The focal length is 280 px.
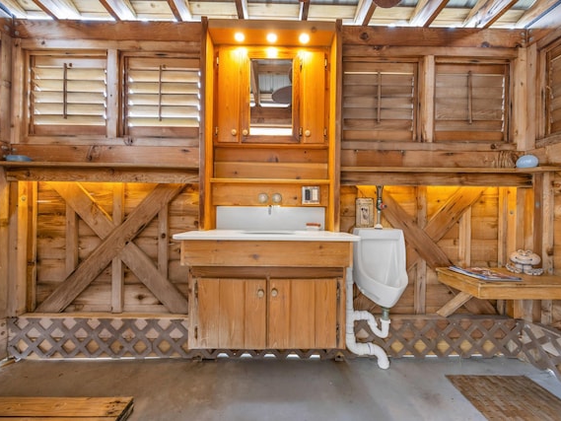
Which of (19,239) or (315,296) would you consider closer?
(315,296)

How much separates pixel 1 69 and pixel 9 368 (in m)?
2.40

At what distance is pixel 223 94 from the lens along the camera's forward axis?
2295 mm

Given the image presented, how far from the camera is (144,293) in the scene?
8.04ft

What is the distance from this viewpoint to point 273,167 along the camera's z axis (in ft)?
7.95

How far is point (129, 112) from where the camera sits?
7.99 ft

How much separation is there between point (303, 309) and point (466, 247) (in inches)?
66.4

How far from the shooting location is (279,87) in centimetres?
230

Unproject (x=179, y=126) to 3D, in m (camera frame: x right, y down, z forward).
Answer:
(-0.89, -0.74, 2.45)

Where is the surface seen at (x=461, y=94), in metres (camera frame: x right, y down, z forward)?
(1.62, -1.04, 2.47)

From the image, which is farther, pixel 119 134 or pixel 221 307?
pixel 119 134

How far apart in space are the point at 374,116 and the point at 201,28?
161 cm

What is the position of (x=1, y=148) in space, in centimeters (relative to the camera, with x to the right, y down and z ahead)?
(-231, -51, 228)

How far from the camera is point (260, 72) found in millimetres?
2295

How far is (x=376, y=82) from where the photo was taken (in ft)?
8.06

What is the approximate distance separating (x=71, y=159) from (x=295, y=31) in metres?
2.17

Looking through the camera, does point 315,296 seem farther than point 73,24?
No

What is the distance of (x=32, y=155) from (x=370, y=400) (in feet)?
10.8

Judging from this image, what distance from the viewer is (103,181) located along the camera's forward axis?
230cm

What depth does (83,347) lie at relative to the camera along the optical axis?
227cm

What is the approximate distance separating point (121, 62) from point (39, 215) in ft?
5.01
